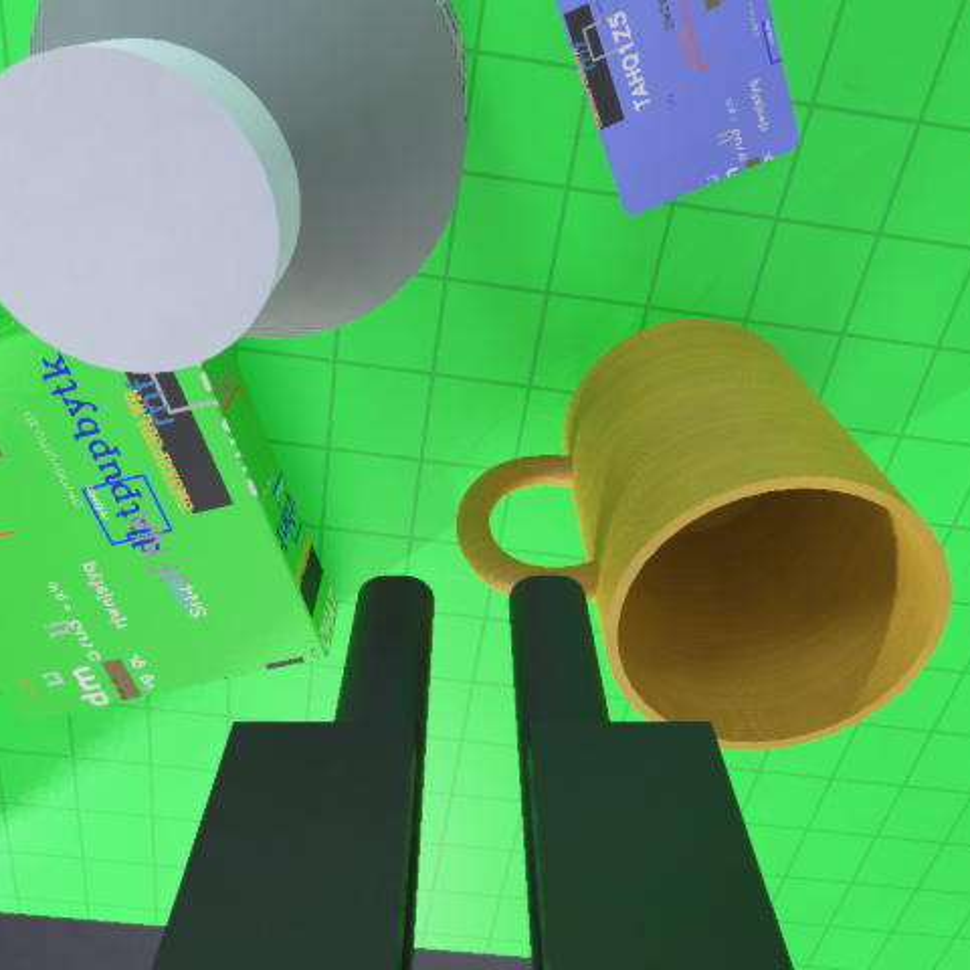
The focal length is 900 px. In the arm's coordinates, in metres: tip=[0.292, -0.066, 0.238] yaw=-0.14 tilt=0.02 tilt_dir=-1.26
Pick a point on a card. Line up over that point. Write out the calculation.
Card: at (680, 91)
Where the gripper would land: (467, 314)
Error right in the picture ≈ 0.061 m
Error up in the picture ≈ 0.066 m
Picture right, in the arm's axes = (cos(yaw), sin(yaw)) = (cos(-0.14), sin(-0.14)) = (0.990, -0.140)
Picture up, in the arm's axes = (-sin(yaw), cos(yaw)) = (0.140, 0.990)
Move = error right · picture right + error up · picture up = 0.061 · (0.990, -0.140) + 0.066 · (0.140, 0.990) = (0.070, 0.057) m
Target = tip + move = (0.292, -0.066) + (0.070, 0.057) = (0.362, -0.009) m
Distance to move = √(0.070² + 0.057²) = 0.090 m
Lined up before the move (within 0.02 m)? 0.090 ≥ 0.02, so no
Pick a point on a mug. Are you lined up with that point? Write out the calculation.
Mug: at (748, 574)
Where the gripper would land: (467, 314)
Error right in the picture ≈ 0.092 m
Error up in the picture ≈ -0.077 m
Picture right, in the arm's axes = (cos(yaw), sin(yaw)) = (cos(-0.14), sin(-0.14)) = (0.990, -0.140)
Picture up, in the arm's axes = (-sin(yaw), cos(yaw)) = (0.140, 0.990)
Move = error right · picture right + error up · picture up = 0.092 · (0.990, -0.140) + (-0.077) · (0.140, 0.990) = (0.080, -0.089) m
Target = tip + move = (0.292, -0.066) + (0.080, -0.089) = (0.372, -0.155) m
Distance to move = √(0.080² + (-0.089)²) = 0.120 m
Lined up (within 0.02 m)? 0.120 ≥ 0.02, so no
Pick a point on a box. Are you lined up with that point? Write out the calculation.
Box: at (83, 514)
Where the gripper would land: (467, 314)
Error right in the picture ≈ -0.126 m
Error up in the picture ≈ -0.055 m
Picture right, in the arm's axes = (cos(yaw), sin(yaw)) = (cos(-0.14), sin(-0.14)) = (0.990, -0.140)
Picture up, in the arm's axes = (-sin(yaw), cos(yaw)) = (0.140, 0.990)
Move = error right · picture right + error up · picture up = -0.126 · (0.990, -0.140) + (-0.055) · (0.140, 0.990) = (-0.132, -0.037) m
Target = tip + move = (0.292, -0.066) + (-0.132, -0.037) = (0.160, -0.103) m
Distance to move = √((-0.132)² + (-0.037)²) = 0.137 m
Lined up (within 0.02 m)? 0.137 ≥ 0.02, so no
